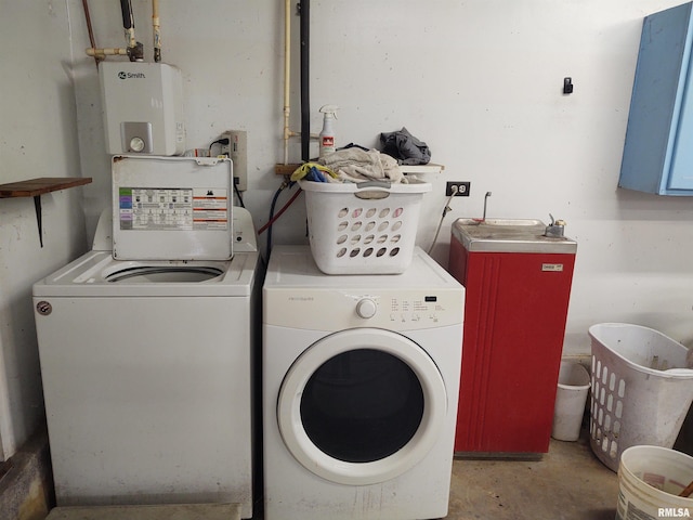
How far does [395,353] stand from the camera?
5.11 feet

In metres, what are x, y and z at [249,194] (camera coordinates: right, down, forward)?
(-0.42, -0.29, 2.12)

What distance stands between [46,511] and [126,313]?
777 millimetres

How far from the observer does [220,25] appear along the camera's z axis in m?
1.96

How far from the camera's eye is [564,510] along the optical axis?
1.83 metres

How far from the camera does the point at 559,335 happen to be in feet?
6.35

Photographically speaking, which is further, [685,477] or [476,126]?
[476,126]

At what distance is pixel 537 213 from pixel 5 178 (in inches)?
81.7

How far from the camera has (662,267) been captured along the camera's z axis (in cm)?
233

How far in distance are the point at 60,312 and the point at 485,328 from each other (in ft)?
4.90

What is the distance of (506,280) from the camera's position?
188cm

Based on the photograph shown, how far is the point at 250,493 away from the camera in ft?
5.45

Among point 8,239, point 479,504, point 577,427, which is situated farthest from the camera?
point 577,427

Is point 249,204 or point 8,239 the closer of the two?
point 8,239

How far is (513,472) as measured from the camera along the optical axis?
202 centimetres

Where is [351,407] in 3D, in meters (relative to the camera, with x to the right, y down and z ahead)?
(0.02, 0.51, 1.69)

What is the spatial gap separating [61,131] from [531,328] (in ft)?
6.54

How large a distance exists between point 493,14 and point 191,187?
4.70 feet

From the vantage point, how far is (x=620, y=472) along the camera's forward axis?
5.53 feet

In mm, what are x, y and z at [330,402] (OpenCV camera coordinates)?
(-54, 492, 1678)

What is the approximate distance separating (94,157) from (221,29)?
75cm

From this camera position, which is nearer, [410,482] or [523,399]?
[410,482]

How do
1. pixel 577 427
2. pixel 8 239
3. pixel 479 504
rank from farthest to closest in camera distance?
pixel 577 427
pixel 479 504
pixel 8 239
